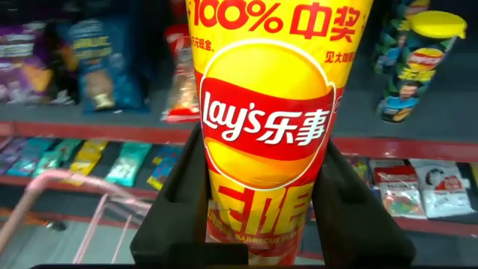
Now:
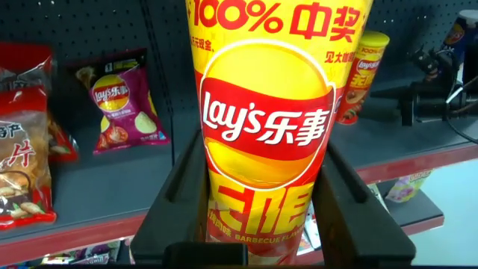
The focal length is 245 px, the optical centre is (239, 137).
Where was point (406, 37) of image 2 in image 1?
out of view
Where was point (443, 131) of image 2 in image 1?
out of view
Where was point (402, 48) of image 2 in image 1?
out of view
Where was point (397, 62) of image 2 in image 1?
out of view
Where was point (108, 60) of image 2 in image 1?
out of view
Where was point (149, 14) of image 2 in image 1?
out of view
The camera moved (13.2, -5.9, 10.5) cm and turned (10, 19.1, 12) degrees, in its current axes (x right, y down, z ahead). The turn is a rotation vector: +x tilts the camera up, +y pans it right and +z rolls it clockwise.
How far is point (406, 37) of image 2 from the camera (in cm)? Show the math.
Match in image 1: out of view, so can't triangulate
Estimated depth ≈ 69.8 cm
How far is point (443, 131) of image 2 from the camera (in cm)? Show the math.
Match in image 1: out of view, so can't triangulate
Estimated depth ≈ 58.2 cm
